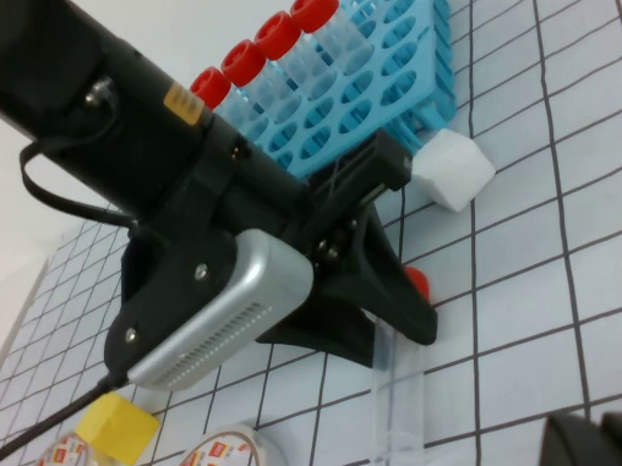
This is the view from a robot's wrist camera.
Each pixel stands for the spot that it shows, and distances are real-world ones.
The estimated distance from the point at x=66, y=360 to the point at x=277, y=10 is 0.36 metres.
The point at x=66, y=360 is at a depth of 0.65 metres.
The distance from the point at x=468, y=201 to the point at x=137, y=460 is 0.26 metres.
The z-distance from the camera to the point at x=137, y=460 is 0.47 metres.
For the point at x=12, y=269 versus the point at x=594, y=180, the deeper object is the point at x=12, y=269.
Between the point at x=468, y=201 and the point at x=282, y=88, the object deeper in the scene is the point at x=282, y=88.
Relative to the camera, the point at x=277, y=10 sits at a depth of 0.65 metres.
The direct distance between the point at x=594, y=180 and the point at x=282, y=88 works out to 0.23 metres.
